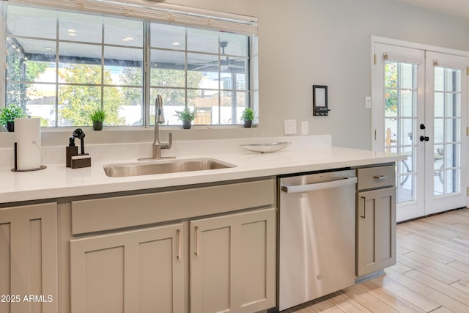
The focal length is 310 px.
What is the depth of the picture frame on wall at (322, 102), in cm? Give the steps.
Opposite edges: (321, 85), (321, 115)
True span ≈ 27.3 cm
Span in the image = 115 - 85 = 30 px
Distance from the camera = focal length * true span / span in the image = 310 * 27.3 / 30 = 282.1 cm
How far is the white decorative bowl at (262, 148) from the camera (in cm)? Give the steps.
Opposite edges: (241, 146), (290, 143)
True span ≈ 36.3 cm
Span in the image = sqrt((290 - 241)^2 + (146 - 143)^2) = 49 px
Distance from the camera = focal length * true span / span in the image = 310 * 36.3 / 49 = 229.7 cm
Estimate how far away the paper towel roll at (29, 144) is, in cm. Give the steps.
Opposite edges: (27, 117), (28, 170)
True span ≈ 26.1 cm
Span in the image = sqrt((28 - 27)^2 + (170 - 117)^2) = 53 px
Distance from the camera = focal length * true span / span in the image = 310 * 26.1 / 53 = 152.7 cm
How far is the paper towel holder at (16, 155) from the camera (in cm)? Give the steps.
Opposite edges: (14, 142), (46, 168)
True span ≈ 20.2 cm
Span in the image = sqrt((46 - 14)^2 + (168 - 142)^2) = 41 px
Distance from the camera = focal length * true span / span in the image = 310 * 20.2 / 41 = 152.7 cm
